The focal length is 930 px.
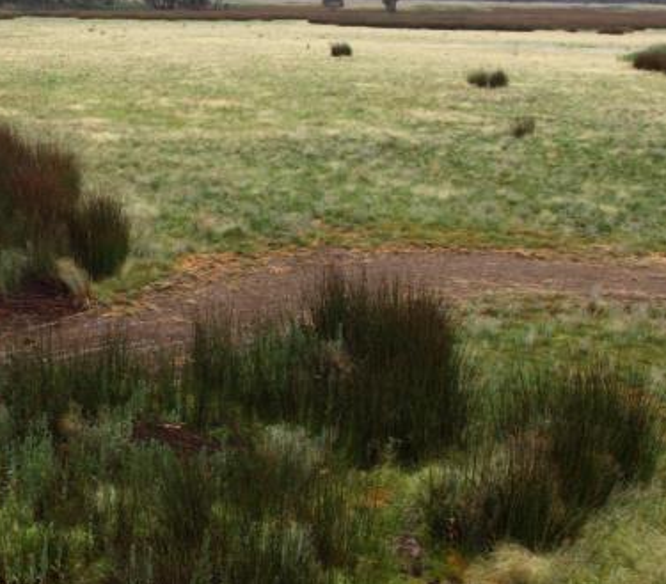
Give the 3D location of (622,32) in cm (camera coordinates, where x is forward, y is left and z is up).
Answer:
(7016, -2141, 1923)

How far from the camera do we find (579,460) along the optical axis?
18.4ft

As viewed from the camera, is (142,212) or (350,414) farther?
(142,212)

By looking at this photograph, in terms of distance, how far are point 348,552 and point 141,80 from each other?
86.5 feet

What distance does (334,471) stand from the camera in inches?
216

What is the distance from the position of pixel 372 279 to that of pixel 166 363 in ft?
13.0

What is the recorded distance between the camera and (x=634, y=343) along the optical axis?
30.5 feet

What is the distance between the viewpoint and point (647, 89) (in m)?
29.7

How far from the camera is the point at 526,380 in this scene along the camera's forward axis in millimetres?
7062

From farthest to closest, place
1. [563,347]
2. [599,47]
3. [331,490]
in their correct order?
[599,47] > [563,347] > [331,490]

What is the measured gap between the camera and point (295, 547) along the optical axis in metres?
4.31

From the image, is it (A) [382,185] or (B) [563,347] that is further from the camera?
(A) [382,185]

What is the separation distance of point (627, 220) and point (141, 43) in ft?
123

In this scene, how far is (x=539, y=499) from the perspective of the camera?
5139 millimetres

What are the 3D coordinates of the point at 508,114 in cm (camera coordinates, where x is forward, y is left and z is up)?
(2358, -439, 445)

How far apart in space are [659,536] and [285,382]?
2620 millimetres

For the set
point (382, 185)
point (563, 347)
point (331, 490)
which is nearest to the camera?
point (331, 490)

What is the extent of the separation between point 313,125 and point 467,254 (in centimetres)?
986

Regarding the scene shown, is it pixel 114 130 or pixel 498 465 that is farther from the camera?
pixel 114 130

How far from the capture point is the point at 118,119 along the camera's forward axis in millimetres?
21466

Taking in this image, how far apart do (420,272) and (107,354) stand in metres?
5.47

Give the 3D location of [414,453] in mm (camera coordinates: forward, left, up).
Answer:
(6096, -528, -1049)

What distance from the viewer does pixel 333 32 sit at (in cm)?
6358
